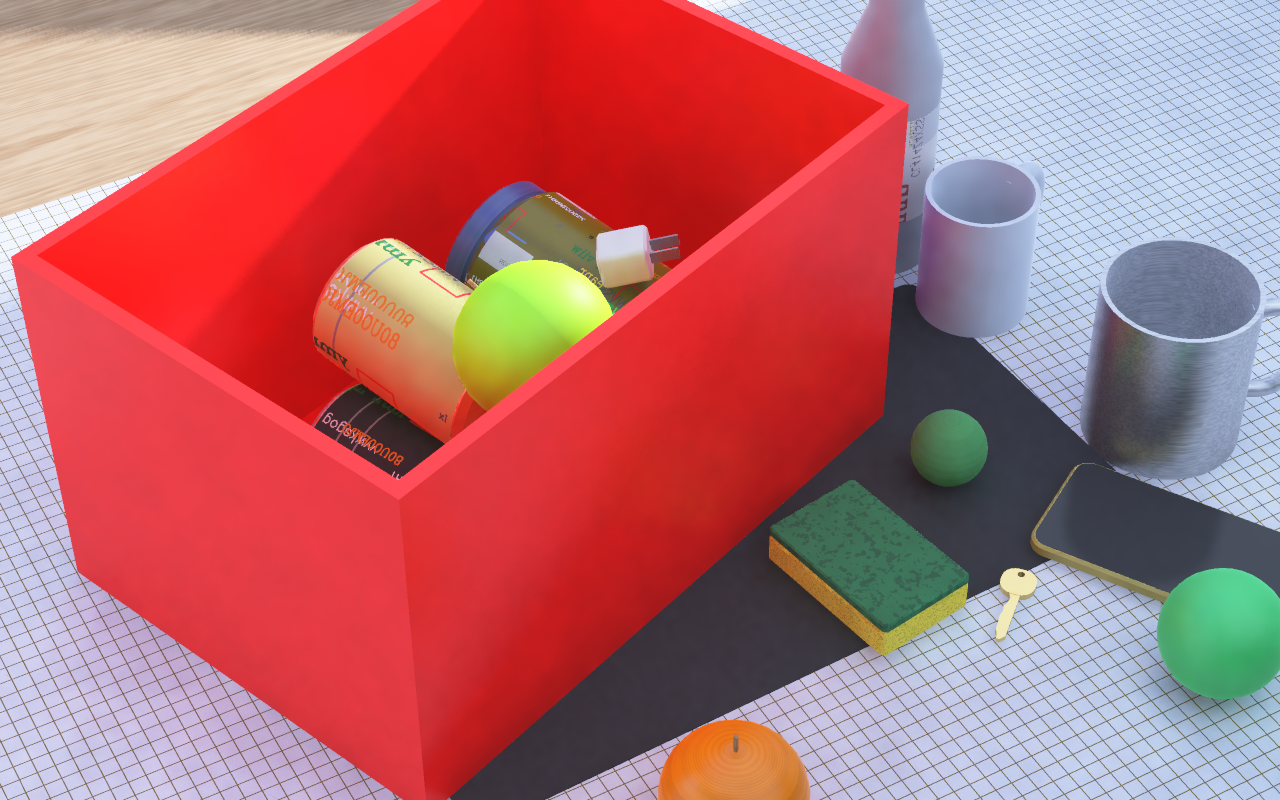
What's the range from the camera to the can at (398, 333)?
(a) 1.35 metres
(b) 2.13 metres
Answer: a
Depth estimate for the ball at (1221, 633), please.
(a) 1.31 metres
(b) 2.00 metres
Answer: a
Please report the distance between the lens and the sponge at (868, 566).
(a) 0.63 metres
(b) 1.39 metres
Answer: b
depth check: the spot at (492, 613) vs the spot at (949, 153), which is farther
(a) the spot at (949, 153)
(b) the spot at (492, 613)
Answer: a
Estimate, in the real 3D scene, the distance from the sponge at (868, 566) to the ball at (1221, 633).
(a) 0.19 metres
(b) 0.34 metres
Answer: a
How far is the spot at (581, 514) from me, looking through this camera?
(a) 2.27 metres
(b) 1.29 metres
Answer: b
